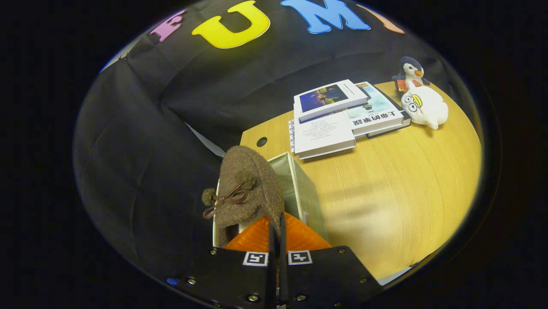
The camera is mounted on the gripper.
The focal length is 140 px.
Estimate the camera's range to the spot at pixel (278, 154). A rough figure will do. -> 520mm
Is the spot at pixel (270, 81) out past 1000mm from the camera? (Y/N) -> N
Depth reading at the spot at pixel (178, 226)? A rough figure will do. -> 519mm
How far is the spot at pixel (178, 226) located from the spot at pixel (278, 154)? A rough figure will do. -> 679mm
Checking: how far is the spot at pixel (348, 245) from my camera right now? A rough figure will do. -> 230mm
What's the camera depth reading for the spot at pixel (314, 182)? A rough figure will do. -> 372mm
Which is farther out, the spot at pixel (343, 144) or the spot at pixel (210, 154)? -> The spot at pixel (210, 154)
